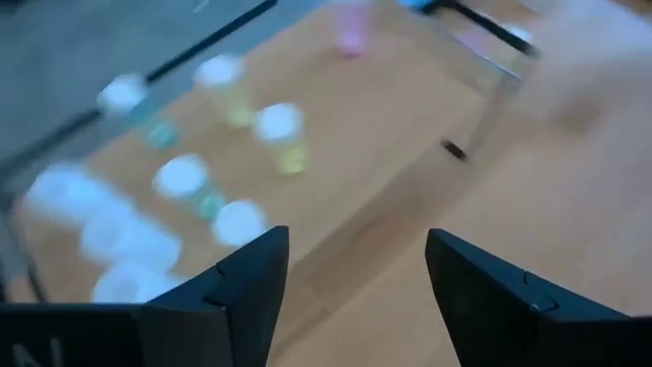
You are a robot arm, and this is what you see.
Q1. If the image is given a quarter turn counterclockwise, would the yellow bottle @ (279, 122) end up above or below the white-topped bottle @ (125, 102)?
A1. above

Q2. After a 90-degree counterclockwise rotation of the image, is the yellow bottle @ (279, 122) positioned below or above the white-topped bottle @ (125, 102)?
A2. above

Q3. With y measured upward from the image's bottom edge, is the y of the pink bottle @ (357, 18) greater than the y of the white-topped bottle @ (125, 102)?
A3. yes

